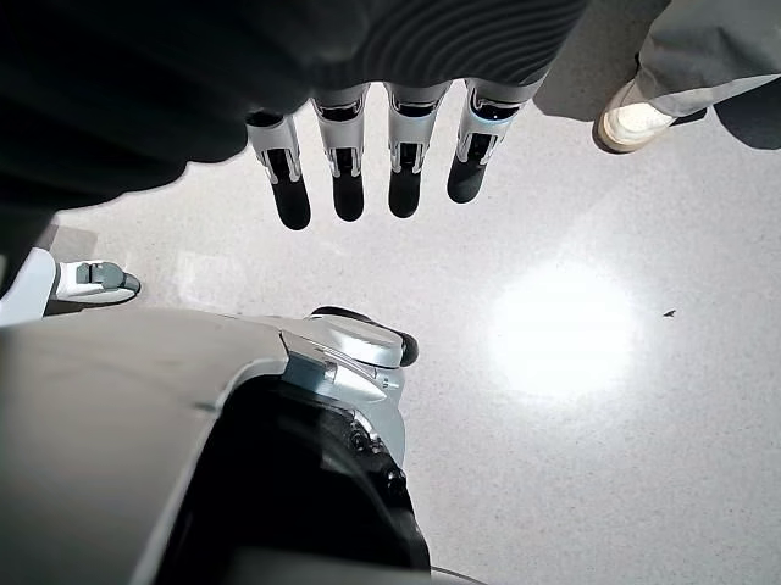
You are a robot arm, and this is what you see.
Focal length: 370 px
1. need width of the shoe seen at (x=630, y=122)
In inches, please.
3.6in
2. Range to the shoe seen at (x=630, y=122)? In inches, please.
22.8in
